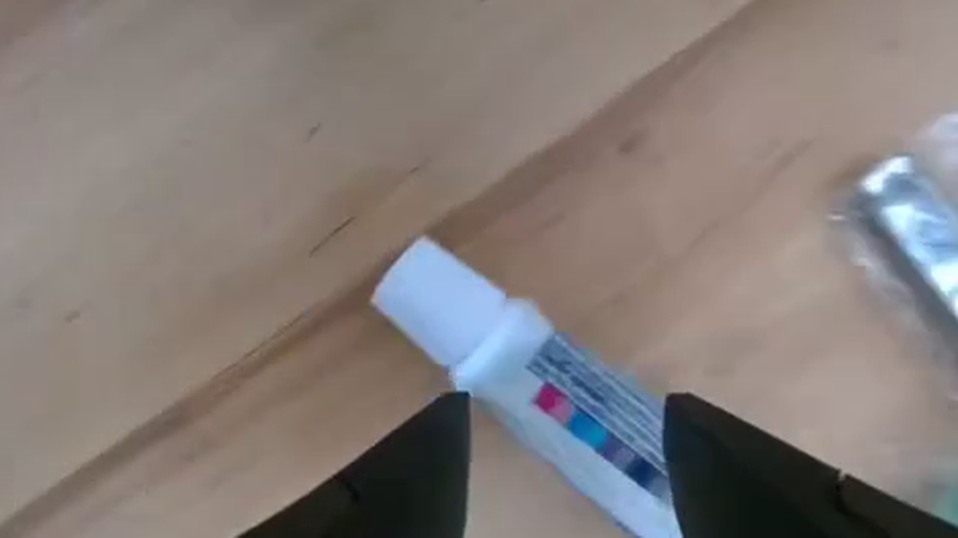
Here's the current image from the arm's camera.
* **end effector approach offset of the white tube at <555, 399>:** 0.7 cm
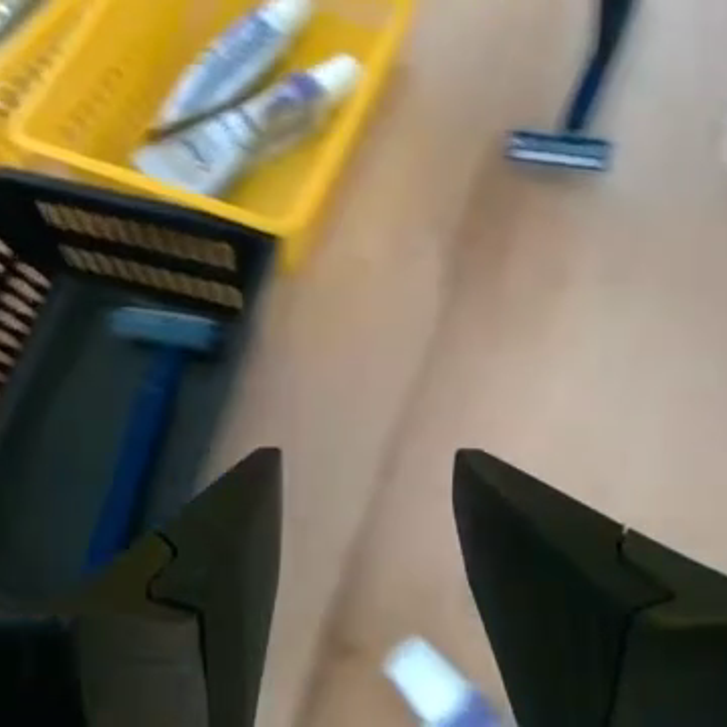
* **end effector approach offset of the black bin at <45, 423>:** 12.8 cm
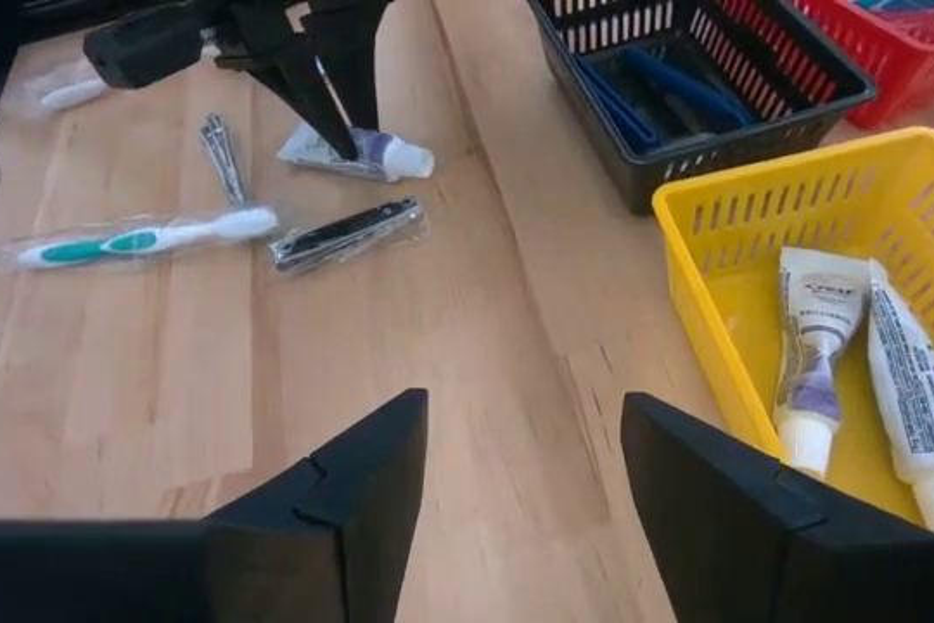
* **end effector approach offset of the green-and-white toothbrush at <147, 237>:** 20.3 cm
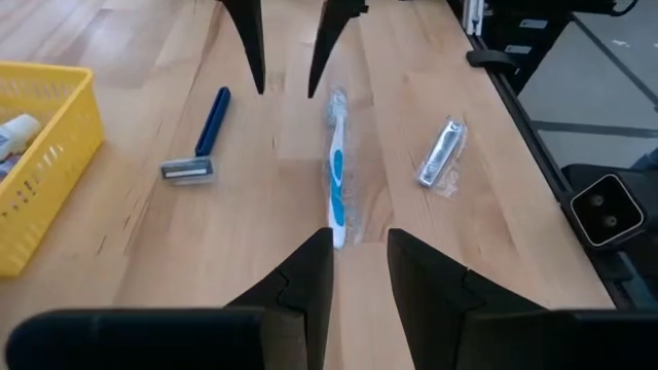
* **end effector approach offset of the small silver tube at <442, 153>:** 19.0 cm
